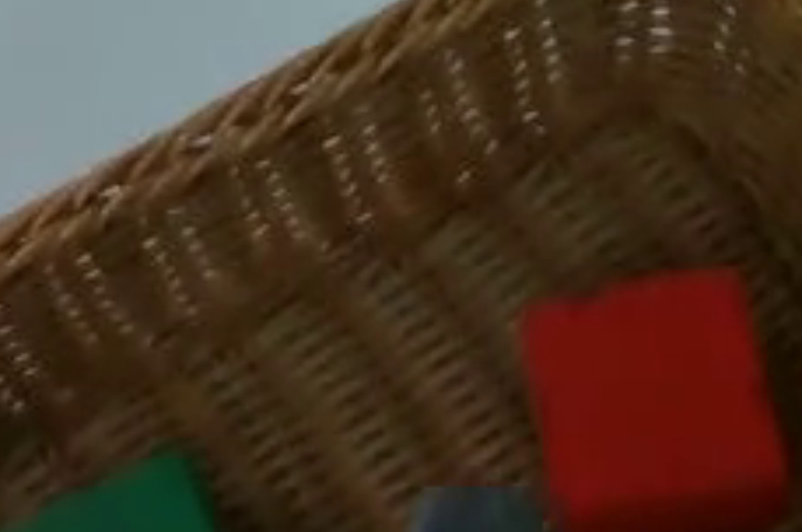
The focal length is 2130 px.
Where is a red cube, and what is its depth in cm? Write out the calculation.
Location: (660, 435)
Opposite edges: (544, 444), (765, 392)
Apparent span = sqrt((765 - 544)^2 + (444 - 392)^2) = 227 px
Physical span: about 4.8 cm
Distance = focal length * physical span / apparent span = 2130 * 4.8 / 227 = 45.0 cm
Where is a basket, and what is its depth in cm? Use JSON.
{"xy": [285, 288], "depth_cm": 52.1}
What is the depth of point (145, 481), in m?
0.455
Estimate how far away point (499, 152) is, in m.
0.529
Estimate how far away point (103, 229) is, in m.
0.483
